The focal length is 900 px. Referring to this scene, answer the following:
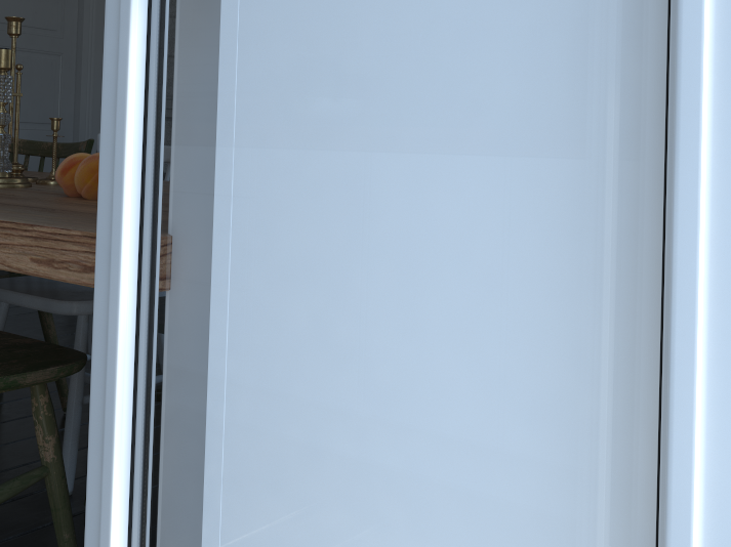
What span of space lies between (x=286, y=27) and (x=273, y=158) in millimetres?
2376

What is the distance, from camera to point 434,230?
16.8 metres

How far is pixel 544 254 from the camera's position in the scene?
16835 mm

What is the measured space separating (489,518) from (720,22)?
53.9 ft

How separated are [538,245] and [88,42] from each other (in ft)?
37.5

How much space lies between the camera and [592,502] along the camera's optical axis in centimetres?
1630

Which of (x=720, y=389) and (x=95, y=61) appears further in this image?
(x=95, y=61)

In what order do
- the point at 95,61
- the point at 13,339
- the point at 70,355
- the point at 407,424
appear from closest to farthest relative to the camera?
the point at 70,355 < the point at 13,339 < the point at 95,61 < the point at 407,424

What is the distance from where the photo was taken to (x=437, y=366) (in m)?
16.7

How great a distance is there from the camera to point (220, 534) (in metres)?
15.0

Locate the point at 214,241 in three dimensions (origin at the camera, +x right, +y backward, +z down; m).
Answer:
(-2.61, -15.69, -0.56)

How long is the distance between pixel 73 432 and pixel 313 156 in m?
14.3

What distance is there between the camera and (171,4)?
625 inches

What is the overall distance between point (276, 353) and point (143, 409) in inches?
332

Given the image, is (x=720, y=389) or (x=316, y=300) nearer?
(x=720, y=389)

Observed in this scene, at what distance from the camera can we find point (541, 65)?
54.1 ft

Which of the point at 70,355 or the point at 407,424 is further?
the point at 407,424

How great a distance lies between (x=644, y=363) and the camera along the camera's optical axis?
16565mm

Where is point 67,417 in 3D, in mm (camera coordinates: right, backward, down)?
(-699, -2173, 333)

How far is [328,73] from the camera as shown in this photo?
53.0ft

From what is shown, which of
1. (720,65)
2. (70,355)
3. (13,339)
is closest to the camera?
(720,65)

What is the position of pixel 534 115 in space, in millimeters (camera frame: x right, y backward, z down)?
(3149, -16657, -2929)

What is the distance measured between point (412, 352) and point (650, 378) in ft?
13.7
